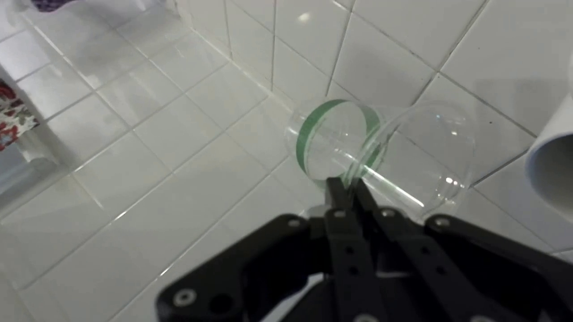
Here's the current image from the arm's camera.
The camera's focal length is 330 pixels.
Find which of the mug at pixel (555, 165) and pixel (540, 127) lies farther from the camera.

Pixel (540, 127) is deeper.

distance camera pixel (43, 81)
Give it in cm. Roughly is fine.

It's 61 cm away.

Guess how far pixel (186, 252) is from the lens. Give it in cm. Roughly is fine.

That's 48 cm.

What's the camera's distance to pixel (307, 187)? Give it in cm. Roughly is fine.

The camera is 54 cm from pixel (307, 187).

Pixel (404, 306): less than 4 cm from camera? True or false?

false

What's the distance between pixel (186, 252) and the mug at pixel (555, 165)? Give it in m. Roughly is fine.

The distance is about 0.44 m.

